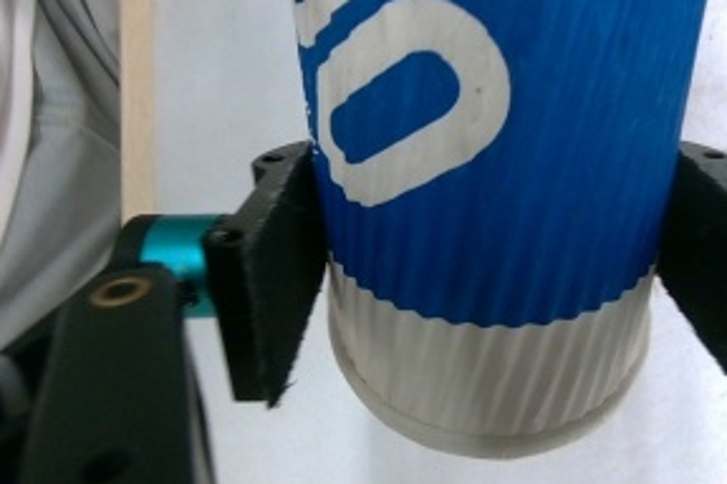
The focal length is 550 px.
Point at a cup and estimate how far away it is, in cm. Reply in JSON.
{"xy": [498, 23], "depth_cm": 6.6}
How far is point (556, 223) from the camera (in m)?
0.077
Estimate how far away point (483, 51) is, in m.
0.068
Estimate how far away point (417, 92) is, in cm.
7.2
